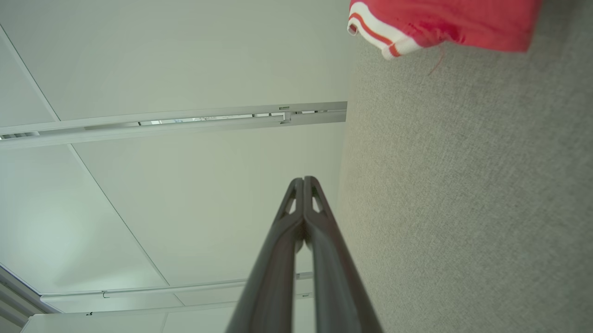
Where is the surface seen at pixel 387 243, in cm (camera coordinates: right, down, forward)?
(11.4, 9.8, 28.0)

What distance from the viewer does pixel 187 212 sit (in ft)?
3.266

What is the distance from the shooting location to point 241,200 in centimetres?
98.9

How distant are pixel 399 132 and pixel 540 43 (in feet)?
0.445

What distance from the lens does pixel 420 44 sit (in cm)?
11.9

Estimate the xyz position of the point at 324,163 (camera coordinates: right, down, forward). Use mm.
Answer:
(114, -6, 913)

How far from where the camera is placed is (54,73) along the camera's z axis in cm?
67.0

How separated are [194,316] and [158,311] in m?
0.237

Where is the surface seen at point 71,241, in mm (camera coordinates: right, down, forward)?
(-1027, 351, 998)

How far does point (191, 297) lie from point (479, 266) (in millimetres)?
1569

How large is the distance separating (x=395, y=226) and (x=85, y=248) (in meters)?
1.392

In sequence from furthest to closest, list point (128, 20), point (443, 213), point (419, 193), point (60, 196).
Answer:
point (60, 196), point (128, 20), point (419, 193), point (443, 213)

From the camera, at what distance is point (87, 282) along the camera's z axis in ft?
3.889

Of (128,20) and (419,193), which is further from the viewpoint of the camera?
(128,20)

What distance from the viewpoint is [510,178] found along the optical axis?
127 mm

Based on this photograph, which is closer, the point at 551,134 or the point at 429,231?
the point at 551,134

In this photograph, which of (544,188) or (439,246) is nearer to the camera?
(544,188)

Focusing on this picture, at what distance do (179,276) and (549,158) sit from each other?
1540mm

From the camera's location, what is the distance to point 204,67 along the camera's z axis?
2.282 feet

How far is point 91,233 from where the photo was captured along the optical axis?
982 mm

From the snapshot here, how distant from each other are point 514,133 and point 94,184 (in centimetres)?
115.1

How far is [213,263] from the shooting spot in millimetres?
1216

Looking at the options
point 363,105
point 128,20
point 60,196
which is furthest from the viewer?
point 60,196
